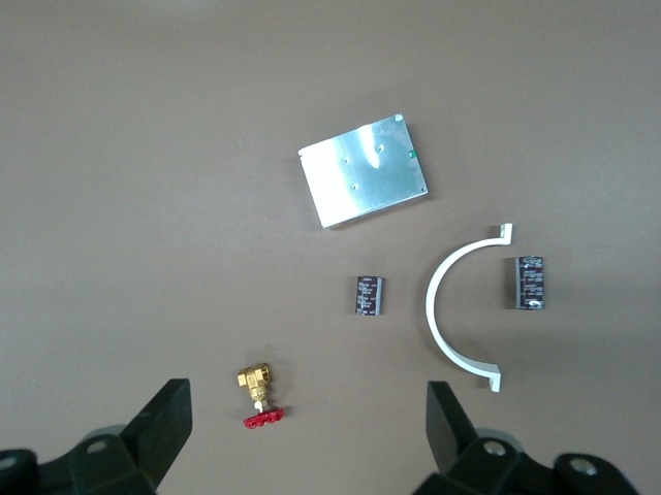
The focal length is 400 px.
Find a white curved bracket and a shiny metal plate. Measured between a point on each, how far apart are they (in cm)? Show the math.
White curved bracket: at (488, 370), depth ≈ 47.4 cm
Shiny metal plate: at (364, 170), depth ≈ 47.1 cm
Offset across the image ≈ 28.0 cm
Depth offset = 47.4 − 47.1 = 0.3 cm
Straight-line distance = √(offset across the image² + depth offset²) = √(28.0² + 0.3²) = 28.0 cm
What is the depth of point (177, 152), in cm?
54.4
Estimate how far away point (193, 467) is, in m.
0.549
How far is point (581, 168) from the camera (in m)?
0.475
